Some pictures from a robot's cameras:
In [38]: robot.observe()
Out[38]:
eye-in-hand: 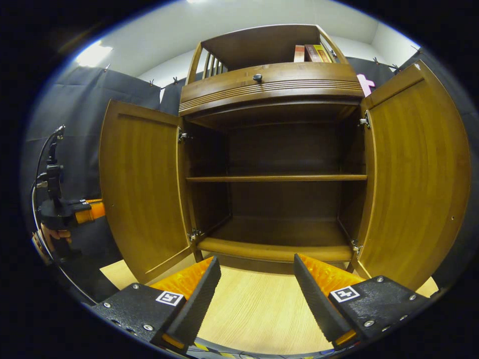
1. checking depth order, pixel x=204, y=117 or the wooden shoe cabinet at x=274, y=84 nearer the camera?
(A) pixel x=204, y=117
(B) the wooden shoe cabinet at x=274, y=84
B
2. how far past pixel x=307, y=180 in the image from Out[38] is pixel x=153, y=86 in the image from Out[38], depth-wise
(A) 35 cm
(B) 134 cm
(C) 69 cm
C
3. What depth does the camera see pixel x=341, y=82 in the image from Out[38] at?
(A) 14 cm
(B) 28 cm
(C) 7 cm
B
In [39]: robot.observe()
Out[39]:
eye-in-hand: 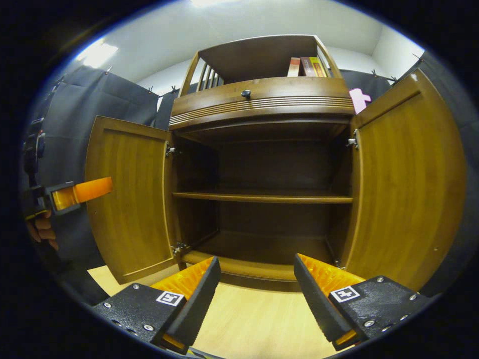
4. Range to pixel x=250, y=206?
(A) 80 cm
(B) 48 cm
A
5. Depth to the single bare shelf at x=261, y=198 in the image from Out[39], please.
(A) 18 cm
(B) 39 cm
B
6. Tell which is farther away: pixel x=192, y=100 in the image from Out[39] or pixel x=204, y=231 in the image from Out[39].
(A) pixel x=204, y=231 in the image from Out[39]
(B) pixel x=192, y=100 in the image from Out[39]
A
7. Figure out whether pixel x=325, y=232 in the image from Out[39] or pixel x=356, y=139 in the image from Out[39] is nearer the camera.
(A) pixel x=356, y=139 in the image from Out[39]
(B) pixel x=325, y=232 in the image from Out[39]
A
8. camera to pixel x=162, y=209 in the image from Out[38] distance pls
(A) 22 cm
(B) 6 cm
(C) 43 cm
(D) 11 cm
C
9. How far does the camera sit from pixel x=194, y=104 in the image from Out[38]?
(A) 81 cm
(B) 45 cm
B
